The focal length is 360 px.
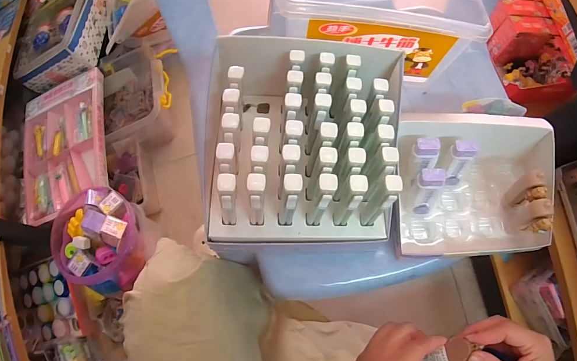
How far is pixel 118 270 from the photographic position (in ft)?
1.730

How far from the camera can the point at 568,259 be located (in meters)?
0.441

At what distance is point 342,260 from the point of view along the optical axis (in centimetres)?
33.9

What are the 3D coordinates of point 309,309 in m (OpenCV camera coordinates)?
(0.035, 0.264, 0.714)

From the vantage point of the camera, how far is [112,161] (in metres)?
0.769

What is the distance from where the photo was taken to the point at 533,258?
23.73 inches

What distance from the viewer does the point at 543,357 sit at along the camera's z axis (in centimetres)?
22.8

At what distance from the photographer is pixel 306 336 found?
65.4cm

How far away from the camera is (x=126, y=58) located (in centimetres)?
82.4

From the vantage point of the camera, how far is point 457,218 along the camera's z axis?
0.336 metres
